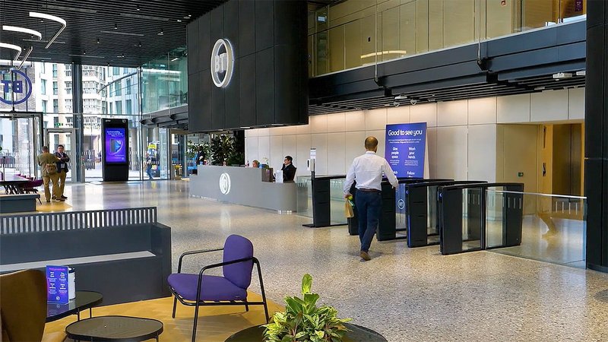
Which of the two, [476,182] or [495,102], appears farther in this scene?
[495,102]

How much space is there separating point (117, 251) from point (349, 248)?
154 inches

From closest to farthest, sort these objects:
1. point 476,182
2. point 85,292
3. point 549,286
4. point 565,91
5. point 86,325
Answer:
point 86,325 < point 85,292 < point 549,286 < point 476,182 < point 565,91

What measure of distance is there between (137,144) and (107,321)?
2618 cm

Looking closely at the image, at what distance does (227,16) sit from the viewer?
14750 millimetres

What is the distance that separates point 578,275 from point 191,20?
45.5ft

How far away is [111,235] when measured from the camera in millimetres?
5406

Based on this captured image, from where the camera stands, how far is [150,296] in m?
5.30

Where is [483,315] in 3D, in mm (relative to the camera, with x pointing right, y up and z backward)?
(1581, -1267, -4980)

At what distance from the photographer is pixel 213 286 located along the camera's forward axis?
434cm

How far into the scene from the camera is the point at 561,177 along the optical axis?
13742 millimetres

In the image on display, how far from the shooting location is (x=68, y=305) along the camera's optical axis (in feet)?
13.2

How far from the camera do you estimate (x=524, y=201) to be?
773 centimetres

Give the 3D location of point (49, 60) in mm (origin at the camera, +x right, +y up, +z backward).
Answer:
(-11330, 4928, -25234)

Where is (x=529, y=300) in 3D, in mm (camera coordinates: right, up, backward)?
(2173, -1250, -5461)

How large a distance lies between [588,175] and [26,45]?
20.3 metres

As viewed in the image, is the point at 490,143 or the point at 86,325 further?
the point at 490,143

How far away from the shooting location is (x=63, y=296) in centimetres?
414

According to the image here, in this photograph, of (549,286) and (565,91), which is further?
(565,91)

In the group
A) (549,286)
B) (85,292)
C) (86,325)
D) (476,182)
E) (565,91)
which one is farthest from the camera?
(565,91)

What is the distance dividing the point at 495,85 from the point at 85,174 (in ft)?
73.6

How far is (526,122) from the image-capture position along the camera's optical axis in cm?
1178

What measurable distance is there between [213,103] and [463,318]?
11991 millimetres
